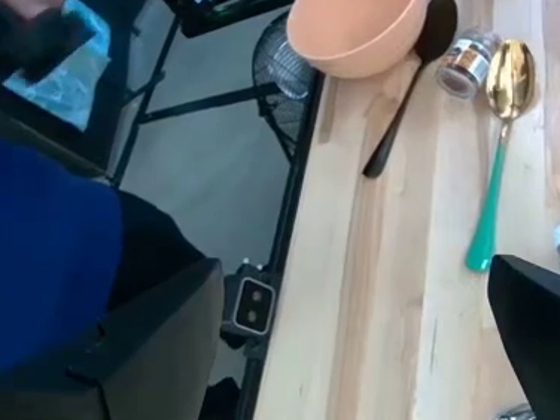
1. the depth at the spot at pixel x=192, y=356?
8.9 centimeters
2. Depth difference? the spot at pixel x=103, y=145 vs. the spot at pixel x=373, y=51.
194.5 centimeters
3. Where along the depth axis is the spot at pixel x=337, y=231, counting from the camera?
45.2 centimeters
4. is the spot at pixel x=346, y=151 further away than 100 centimeters from cam
Reply YES or NO.
NO
5. Determine whether the spot at pixel x=408, y=210 or the spot at pixel x=55, y=145 is closer to the camera.
The spot at pixel x=408, y=210
6. What's the length of the vector from the spot at pixel x=408, y=210 to the spot at pixel x=346, y=151?
10.4 centimeters
